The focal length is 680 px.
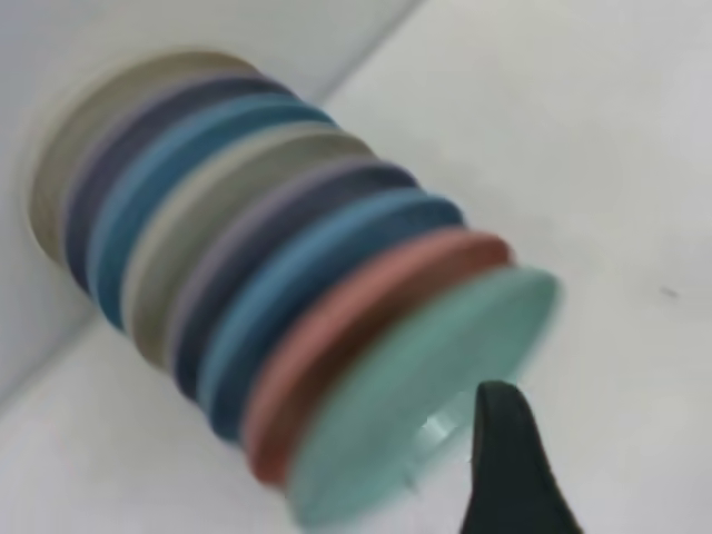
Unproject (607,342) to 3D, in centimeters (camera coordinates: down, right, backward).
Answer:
(4.7, 17.3, -48.5)

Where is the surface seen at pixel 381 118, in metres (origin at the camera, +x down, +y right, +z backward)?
(-0.133, 0.015, -0.578)

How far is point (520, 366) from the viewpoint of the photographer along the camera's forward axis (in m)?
0.47

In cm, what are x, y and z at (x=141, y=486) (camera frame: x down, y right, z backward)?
(15.3, -16.0, -49.8)

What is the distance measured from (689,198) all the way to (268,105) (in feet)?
1.07

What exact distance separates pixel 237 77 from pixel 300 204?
0.10 metres

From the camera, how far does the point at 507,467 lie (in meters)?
0.10

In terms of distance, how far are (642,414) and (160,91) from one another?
14.52 inches

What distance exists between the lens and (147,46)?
1.334ft

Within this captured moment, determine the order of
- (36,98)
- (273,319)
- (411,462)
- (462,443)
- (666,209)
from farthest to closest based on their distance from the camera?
(666,209)
(411,462)
(36,98)
(273,319)
(462,443)

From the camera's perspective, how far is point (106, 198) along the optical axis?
0.38 meters

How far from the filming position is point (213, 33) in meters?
0.44

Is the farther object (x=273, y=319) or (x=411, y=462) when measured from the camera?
(x=411, y=462)

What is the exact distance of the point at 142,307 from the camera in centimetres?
37.2

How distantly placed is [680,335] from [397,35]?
337mm

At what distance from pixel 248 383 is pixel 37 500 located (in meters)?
0.27

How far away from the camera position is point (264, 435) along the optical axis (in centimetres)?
33.4

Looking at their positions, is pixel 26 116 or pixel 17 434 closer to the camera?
pixel 26 116

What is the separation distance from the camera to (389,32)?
57.9cm

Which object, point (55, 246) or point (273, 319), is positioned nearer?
point (273, 319)

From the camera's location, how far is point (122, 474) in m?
0.50

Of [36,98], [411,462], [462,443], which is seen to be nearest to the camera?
[462,443]

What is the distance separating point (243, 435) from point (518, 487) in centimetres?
28.4
